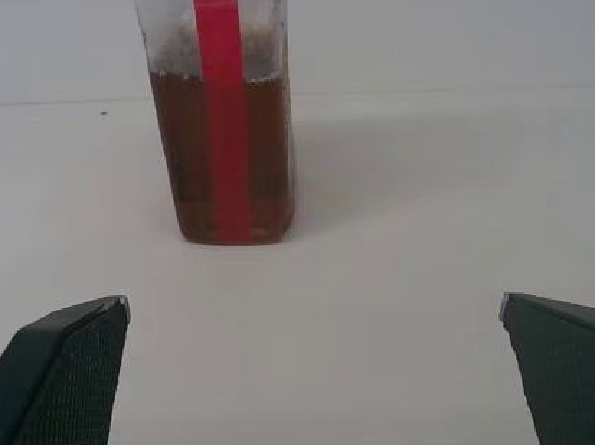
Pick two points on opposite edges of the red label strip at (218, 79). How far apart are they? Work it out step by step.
Physical span ~ 1.2 cm
Opposite edges: (203, 81), (242, 77)
Span in pixels = sqrt((242 - 203)**2 + (81 - 77)**2) = 39 px
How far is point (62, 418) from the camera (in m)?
0.071
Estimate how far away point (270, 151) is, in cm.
18.6
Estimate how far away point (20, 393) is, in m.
0.065
